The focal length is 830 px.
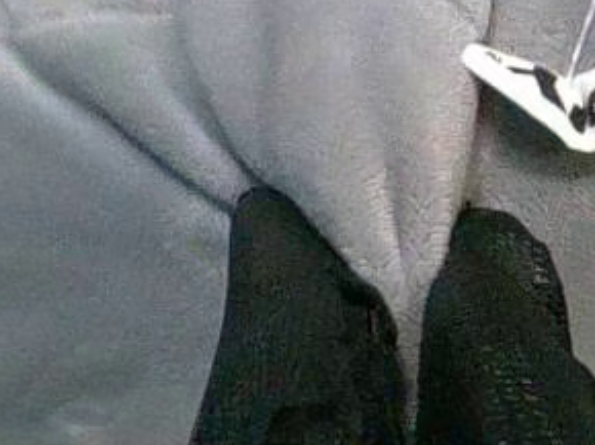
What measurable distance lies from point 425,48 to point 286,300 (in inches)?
1.48

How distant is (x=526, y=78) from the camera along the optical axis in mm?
99

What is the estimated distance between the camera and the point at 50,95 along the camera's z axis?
11.5 cm

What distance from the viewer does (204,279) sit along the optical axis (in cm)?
11.6

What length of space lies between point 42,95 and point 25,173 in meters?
0.012

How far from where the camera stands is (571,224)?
105mm

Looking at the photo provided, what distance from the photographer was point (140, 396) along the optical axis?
0.420ft

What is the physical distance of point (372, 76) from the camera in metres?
0.091

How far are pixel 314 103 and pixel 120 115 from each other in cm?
3.3

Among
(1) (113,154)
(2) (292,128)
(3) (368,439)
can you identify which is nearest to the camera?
(3) (368,439)

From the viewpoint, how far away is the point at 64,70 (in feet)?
0.370

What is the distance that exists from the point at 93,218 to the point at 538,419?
7.6 centimetres

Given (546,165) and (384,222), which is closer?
(384,222)

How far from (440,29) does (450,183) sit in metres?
0.023

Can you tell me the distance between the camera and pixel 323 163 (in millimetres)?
87

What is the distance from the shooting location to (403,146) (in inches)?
3.38

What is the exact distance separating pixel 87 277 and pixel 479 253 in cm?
6.6

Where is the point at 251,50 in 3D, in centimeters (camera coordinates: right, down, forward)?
(-0.6, -2.1, 10.2)

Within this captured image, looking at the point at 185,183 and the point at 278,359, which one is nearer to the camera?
the point at 278,359

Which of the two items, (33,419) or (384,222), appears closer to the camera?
(384,222)

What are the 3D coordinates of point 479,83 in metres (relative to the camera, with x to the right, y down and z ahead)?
(0.022, -0.017, 0.100)

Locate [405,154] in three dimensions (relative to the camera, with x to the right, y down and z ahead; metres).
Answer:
(0.011, -0.007, 0.086)

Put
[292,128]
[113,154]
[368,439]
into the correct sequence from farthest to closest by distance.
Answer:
[113,154]
[292,128]
[368,439]
